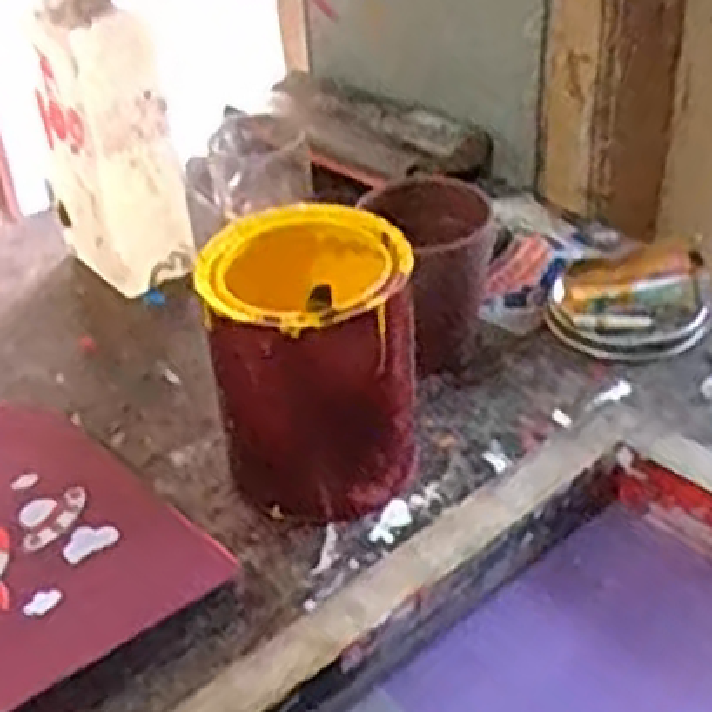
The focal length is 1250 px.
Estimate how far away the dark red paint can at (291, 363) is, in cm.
69.3
